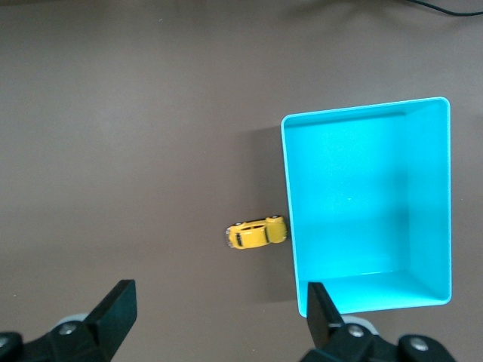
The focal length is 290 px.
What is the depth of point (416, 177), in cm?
50.2
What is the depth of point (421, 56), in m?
0.498
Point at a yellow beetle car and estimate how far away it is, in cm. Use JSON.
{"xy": [259, 233], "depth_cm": 51.1}
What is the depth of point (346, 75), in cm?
50.5
